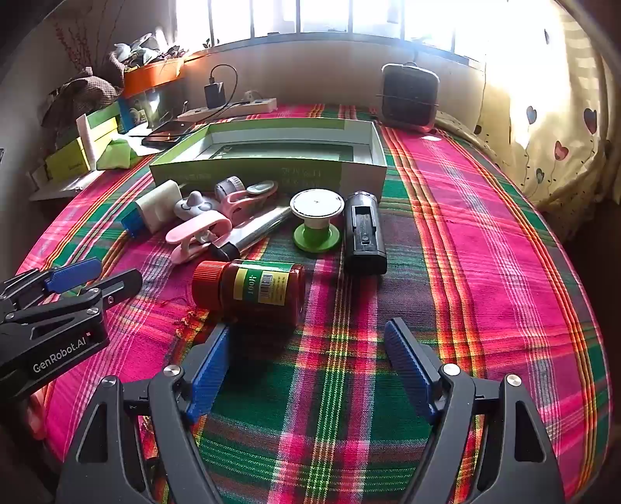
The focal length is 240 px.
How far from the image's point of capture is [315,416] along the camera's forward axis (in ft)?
0.302

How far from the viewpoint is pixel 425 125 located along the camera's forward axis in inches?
14.31

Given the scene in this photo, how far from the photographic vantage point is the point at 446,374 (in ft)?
0.213

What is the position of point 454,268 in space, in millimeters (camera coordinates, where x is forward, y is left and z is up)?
(150, -105, -6)

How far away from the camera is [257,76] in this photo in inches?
20.85

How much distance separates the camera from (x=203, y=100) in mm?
597

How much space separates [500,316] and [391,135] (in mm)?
340

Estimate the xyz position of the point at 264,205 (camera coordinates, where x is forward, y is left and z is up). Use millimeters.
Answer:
(183, 35, 44)

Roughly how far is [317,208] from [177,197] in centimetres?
12.9

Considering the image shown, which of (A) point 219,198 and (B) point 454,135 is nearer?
(A) point 219,198

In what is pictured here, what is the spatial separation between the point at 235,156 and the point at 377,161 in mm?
178

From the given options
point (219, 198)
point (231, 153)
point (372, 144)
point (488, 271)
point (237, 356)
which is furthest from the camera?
point (231, 153)

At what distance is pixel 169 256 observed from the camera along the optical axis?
0.162 metres

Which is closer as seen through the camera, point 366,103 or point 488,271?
point 488,271

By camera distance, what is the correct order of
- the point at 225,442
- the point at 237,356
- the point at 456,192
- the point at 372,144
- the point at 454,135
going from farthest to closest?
the point at 454,135
the point at 372,144
the point at 456,192
the point at 237,356
the point at 225,442

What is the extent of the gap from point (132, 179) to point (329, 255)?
0.329m

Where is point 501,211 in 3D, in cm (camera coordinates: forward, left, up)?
(20.6, -22.3, 5.7)

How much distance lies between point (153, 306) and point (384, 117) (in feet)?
1.541

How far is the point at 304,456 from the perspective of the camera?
0.256ft

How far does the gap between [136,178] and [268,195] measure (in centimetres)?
25.5

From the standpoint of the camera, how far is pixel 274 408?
95mm

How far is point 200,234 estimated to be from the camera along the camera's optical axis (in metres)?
0.158

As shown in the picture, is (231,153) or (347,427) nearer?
(347,427)
